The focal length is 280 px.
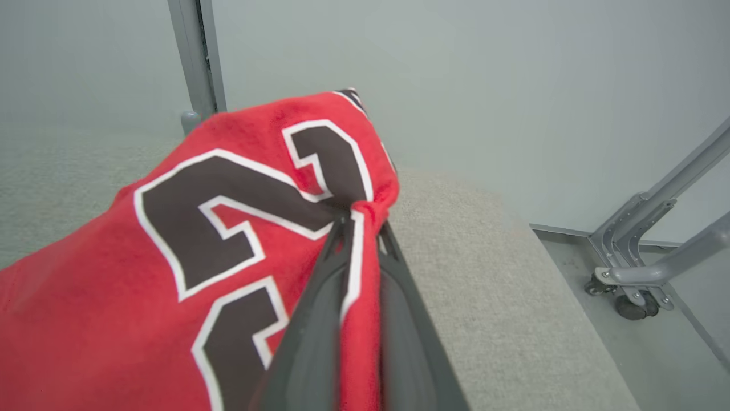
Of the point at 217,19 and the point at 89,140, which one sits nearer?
the point at 89,140

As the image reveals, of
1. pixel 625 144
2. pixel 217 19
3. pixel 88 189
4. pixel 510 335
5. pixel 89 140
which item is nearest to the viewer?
pixel 510 335

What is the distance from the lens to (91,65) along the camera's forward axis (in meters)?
0.455

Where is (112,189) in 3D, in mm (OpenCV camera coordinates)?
(-186, -8, 200)

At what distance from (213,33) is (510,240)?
20.18 inches

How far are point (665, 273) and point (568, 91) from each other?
546 millimetres

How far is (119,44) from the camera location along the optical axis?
17.19 inches

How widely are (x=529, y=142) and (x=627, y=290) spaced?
18.25 inches

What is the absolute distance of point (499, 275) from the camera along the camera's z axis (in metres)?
0.205

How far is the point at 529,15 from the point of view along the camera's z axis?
42.5cm

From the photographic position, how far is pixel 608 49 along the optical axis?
1.504 ft

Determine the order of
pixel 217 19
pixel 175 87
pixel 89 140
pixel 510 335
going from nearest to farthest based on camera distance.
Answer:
pixel 510 335, pixel 89 140, pixel 217 19, pixel 175 87

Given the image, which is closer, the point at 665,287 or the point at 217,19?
the point at 217,19

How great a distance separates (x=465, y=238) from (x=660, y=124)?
658mm

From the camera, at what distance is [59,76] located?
46.3cm

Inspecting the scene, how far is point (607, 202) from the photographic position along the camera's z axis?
711 mm

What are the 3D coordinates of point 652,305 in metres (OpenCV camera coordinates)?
(0.707, 0.258, 0.642)

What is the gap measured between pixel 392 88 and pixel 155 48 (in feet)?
1.314

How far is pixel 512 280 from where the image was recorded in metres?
0.204

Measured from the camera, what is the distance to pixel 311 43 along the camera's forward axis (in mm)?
448

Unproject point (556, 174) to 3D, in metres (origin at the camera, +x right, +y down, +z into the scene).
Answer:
(0.452, -0.060, 0.643)

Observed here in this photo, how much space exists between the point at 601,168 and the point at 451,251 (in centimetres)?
64.8
